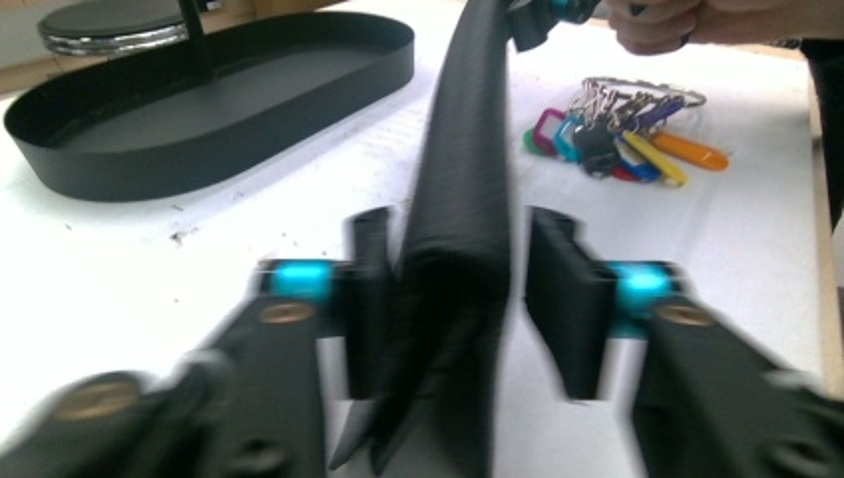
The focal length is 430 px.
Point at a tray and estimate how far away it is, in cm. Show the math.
Pixel: (144, 126)
Edges: (26, 158), (413, 55)
Apparent size = sqrt((413 - 26)^2 + (158 - 55)^2) = 400 px
Physical size ≈ 25.5 cm
Distance from the camera = focal length * physical size / apparent size = 430 * 25.5 / 400 = 27.4 cm
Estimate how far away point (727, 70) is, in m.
0.392
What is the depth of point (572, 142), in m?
0.266
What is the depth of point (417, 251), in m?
0.083
